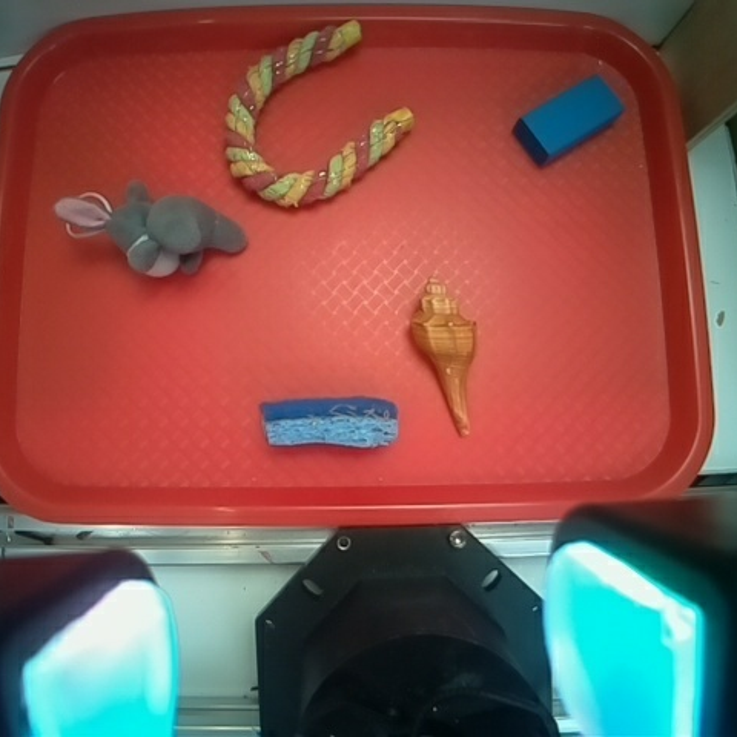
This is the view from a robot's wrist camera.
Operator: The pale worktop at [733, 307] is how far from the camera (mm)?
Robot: About 304 millimeters.
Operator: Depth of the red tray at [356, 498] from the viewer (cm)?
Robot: About 27.2 centimeters.
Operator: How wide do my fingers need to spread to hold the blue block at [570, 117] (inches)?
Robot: About 1.3 inches.
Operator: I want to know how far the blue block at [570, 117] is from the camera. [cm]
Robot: About 29.8 centimeters.
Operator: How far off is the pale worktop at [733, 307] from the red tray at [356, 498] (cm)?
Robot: About 26.1 centimeters.
